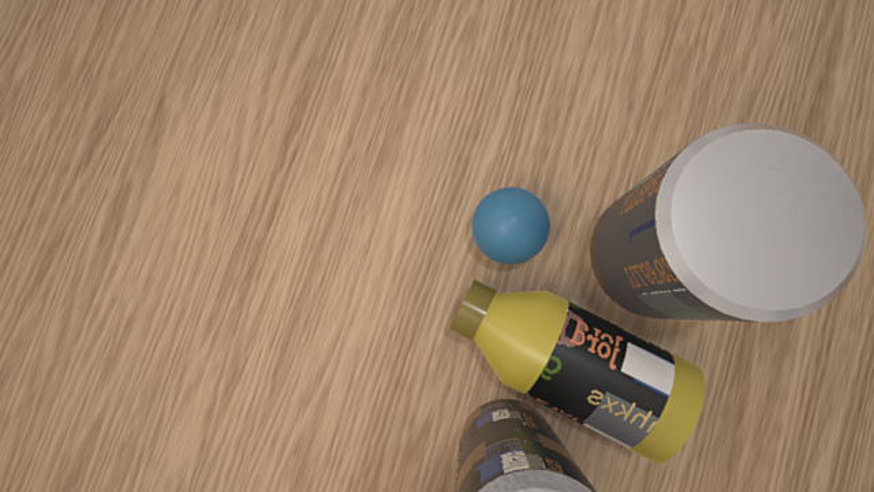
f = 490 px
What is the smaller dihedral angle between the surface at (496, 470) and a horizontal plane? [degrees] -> roughly 89 deg
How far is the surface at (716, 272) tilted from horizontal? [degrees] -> roughly 0 deg
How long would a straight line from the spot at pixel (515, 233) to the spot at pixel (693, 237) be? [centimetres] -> roughly 9.0 cm
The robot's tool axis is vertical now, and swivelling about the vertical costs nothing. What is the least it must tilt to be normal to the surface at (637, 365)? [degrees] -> roughly 26 deg
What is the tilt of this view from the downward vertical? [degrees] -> roughly 9 deg
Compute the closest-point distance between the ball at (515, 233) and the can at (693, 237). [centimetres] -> roughly 2.6 cm
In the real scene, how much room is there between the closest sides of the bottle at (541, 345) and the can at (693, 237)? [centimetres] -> roughly 1.3 cm
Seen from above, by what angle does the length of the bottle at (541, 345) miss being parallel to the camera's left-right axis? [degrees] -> roughly 27 deg
